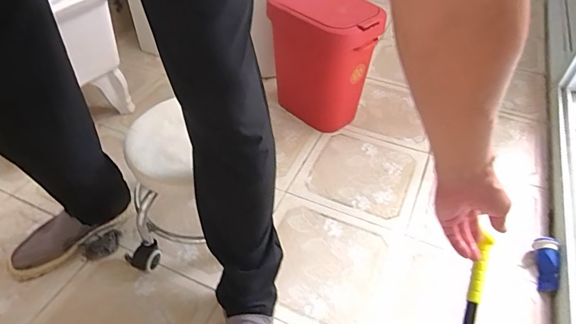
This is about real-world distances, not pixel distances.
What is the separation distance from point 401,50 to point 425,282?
0.614 meters

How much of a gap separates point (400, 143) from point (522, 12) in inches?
33.91

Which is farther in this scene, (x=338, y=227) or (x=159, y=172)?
(x=338, y=227)

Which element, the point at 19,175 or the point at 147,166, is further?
the point at 19,175

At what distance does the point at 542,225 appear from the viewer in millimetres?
922

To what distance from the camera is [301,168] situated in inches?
40.67

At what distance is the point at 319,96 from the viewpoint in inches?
40.56

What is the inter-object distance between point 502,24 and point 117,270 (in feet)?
2.652

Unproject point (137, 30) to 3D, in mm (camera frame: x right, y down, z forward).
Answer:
(-532, -466, 1381)

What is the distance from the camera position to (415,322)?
749 mm

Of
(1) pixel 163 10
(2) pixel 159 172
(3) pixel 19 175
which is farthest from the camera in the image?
(3) pixel 19 175

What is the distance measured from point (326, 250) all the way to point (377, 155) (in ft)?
1.146

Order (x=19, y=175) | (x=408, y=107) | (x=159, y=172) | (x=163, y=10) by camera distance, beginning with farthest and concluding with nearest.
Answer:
(x=408, y=107), (x=19, y=175), (x=159, y=172), (x=163, y=10)

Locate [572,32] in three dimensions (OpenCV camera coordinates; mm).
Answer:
(1088, -496, 1509)

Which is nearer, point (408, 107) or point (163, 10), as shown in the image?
point (163, 10)

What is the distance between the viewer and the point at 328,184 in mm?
1009

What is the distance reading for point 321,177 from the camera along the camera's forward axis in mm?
1025

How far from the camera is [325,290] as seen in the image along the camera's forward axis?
79.9 cm

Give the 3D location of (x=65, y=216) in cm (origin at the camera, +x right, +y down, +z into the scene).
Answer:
(-49.5, 12.0, 87.0)

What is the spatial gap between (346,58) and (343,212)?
0.373m

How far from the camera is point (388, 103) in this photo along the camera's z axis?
124.8 cm

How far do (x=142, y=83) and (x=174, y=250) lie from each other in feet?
2.558

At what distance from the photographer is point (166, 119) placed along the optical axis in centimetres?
80.1
